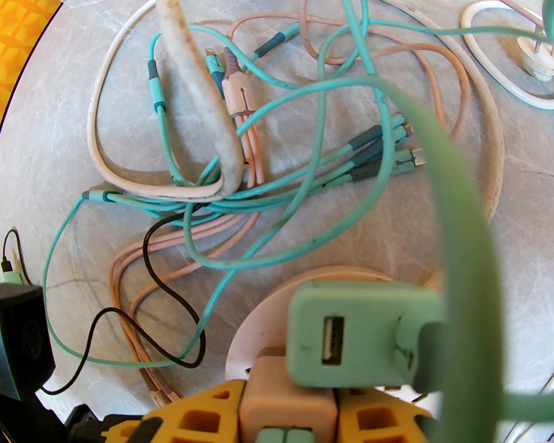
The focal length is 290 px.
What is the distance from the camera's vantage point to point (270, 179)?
0.145 m

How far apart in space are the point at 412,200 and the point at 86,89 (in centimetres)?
26.2

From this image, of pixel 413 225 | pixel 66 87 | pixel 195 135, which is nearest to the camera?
pixel 413 225

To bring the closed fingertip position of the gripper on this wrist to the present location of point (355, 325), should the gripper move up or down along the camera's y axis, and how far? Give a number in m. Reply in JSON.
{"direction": "up", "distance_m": 0.029}

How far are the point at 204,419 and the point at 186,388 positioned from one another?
0.107m

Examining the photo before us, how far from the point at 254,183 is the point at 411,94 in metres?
0.097

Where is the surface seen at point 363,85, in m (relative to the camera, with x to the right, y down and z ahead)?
(0.045, -0.081, 0.133)

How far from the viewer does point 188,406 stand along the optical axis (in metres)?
0.067

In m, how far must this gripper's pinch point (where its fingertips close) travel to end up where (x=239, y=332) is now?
0.030

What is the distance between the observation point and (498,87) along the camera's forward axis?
0.372 ft

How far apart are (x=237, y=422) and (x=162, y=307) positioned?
115 millimetres

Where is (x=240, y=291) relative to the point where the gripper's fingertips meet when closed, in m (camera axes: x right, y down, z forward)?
(-0.022, -0.021, 0.060)

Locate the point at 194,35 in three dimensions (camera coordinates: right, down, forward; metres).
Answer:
(-0.059, -0.141, 0.156)

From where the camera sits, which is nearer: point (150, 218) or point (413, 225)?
point (413, 225)

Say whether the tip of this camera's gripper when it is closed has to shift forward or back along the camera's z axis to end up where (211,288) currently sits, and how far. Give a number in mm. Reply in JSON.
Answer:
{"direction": "forward", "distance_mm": 63}

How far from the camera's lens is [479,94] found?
0.117 m

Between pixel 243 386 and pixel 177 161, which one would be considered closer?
pixel 243 386

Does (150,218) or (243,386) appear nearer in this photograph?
(243,386)

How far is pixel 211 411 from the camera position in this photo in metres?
0.067

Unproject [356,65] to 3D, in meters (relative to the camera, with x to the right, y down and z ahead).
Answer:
(0.043, -0.095, 0.134)

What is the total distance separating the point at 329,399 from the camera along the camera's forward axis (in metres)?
0.063

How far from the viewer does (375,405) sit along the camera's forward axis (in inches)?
2.66

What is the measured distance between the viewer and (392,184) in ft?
0.432

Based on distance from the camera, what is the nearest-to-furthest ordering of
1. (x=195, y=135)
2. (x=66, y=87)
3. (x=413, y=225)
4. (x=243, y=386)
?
(x=243, y=386)
(x=413, y=225)
(x=195, y=135)
(x=66, y=87)

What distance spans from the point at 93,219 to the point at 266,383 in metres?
0.174

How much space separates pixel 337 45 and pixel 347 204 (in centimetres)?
9.5

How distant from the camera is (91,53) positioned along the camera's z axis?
0.183m
